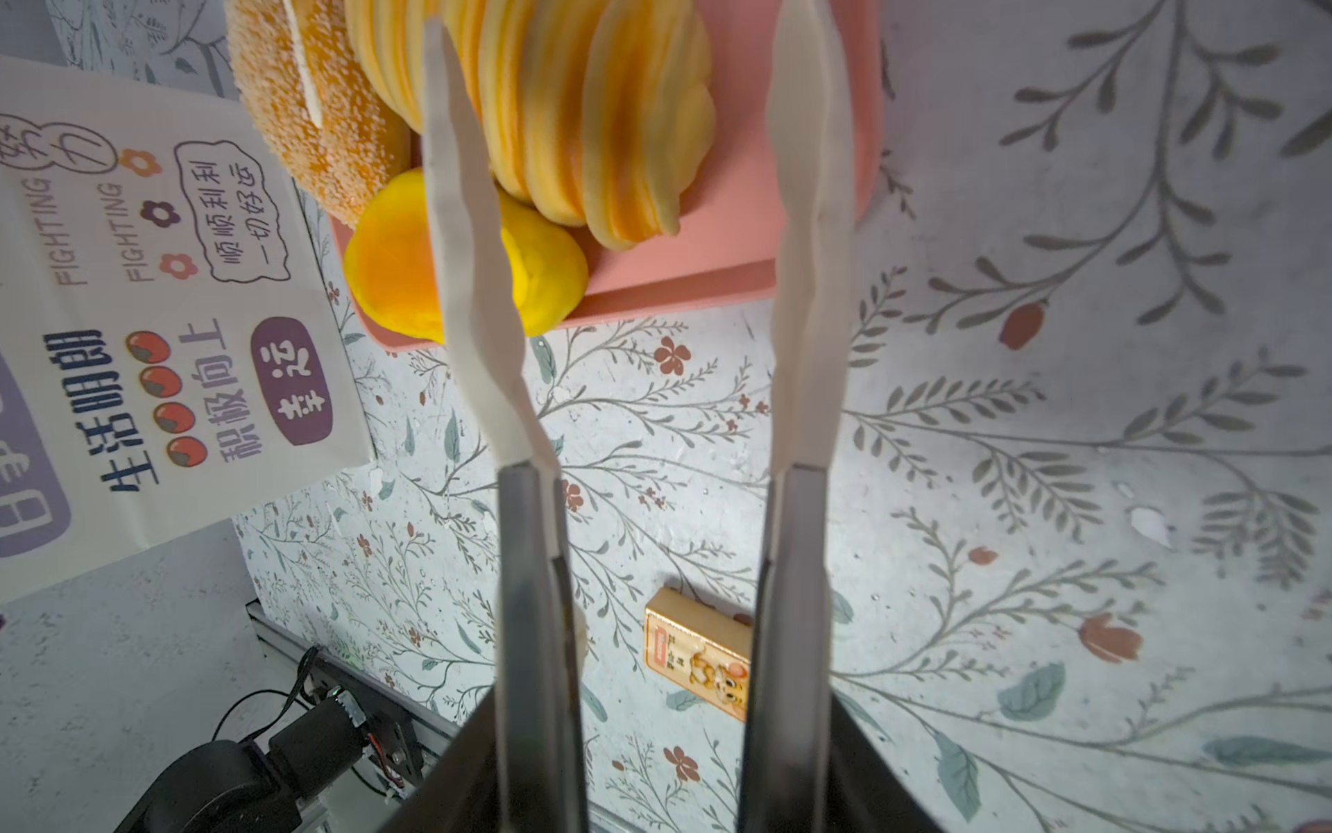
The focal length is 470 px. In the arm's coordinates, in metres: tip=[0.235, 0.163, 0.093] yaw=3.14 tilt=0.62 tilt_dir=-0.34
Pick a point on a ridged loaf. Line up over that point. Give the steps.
Ridged loaf: pixel (576, 108)
Going straight down, the gripper lands at: (789, 505)
Offset right in the picture ≈ -0.048 m
Offset up in the picture ≈ 0.111 m
Picture right, in the arm's axes = (cos(yaw), sin(yaw)) = (cos(3.14), sin(3.14)) = (-1.000, 0.002)
Picture up, in the arm's axes = (-sin(yaw), cos(yaw)) = (-0.002, -1.000)
Move = offset right × picture right + offset up × picture up = -0.048 × (-1.000, 0.002) + 0.111 × (-0.002, -1.000) = (0.048, -0.111) m
Target = tip + move = (0.235, 0.163) + (0.048, -0.111) = (0.283, 0.052) m
Distance to move = √(0.048² + (-0.111)²) = 0.121 m
Already lined up (within 0.02 m)? 0.121 ≥ 0.02, so no
